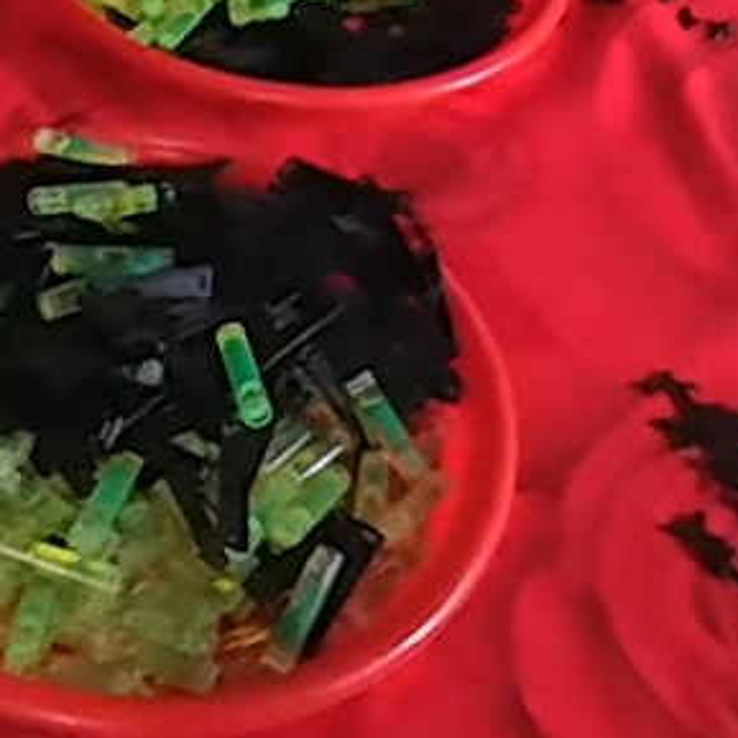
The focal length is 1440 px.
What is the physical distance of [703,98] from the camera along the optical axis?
0.672m

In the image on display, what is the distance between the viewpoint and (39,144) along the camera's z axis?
0.540 m

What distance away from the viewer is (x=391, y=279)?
526 mm

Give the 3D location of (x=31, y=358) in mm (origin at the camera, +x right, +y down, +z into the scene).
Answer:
(-106, -3, 445)

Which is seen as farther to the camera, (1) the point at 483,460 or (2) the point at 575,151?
(2) the point at 575,151

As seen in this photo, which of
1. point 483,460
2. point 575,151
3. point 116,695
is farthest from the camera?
point 575,151

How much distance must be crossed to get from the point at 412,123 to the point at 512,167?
47mm

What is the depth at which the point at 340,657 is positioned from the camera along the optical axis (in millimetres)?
449

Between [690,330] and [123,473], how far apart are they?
0.806ft

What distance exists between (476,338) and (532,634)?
0.350 feet

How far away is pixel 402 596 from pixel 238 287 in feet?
0.369

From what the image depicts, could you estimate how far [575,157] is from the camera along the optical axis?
25.02 inches

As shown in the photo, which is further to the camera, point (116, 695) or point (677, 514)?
point (677, 514)

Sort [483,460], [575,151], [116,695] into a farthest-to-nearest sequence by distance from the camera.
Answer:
1. [575,151]
2. [483,460]
3. [116,695]

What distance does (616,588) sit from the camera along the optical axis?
0.492m

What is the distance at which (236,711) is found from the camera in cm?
42.8

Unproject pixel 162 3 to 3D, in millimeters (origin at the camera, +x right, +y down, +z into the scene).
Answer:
(-92, -164, 630)

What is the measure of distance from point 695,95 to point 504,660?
31.4cm

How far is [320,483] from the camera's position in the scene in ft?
1.542

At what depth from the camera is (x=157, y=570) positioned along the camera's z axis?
441mm

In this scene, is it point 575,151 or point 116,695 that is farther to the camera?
point 575,151

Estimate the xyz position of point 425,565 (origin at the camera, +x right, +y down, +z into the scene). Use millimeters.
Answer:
(17, 63, 472)

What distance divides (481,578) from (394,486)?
0.040m
